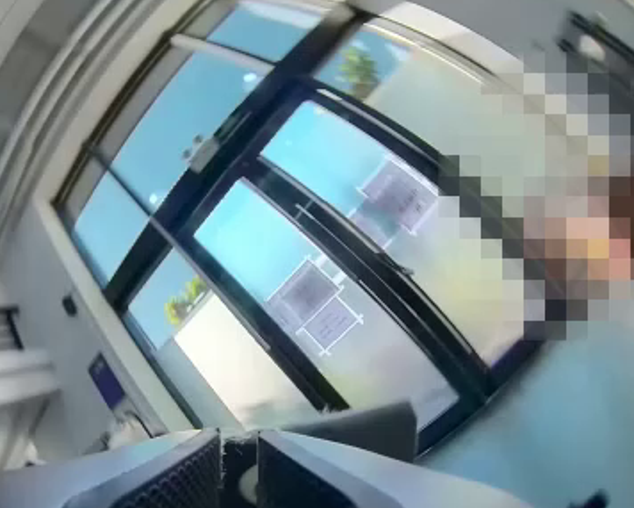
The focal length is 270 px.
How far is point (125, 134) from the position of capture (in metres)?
2.25

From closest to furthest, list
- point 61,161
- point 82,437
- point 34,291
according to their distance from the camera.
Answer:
point 82,437
point 34,291
point 61,161

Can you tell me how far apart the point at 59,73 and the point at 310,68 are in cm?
258.5

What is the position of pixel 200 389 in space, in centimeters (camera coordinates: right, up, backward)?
(-86.3, -105.2, -176.9)

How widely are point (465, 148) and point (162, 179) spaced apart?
2.40 m

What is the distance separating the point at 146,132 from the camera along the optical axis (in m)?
2.20

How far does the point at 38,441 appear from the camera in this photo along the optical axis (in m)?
1.45

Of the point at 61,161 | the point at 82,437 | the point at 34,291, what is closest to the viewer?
the point at 82,437

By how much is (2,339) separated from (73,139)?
243.2cm

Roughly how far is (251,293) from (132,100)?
8.305 ft

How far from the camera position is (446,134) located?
1938 millimetres

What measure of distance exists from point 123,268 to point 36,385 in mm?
1471

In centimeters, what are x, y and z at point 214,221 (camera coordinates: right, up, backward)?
(-77.6, 26.5, -197.9)

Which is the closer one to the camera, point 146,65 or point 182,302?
point 182,302

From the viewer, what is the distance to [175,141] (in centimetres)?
213.3

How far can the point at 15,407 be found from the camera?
47.71 inches

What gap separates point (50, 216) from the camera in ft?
6.56

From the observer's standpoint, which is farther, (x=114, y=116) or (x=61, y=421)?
(x=114, y=116)

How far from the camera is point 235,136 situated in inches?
78.18

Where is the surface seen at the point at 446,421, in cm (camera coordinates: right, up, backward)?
(91.7, -105.2, -159.3)

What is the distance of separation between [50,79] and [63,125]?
1.747 ft

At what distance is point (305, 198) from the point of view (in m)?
1.94

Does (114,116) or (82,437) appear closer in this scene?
(82,437)
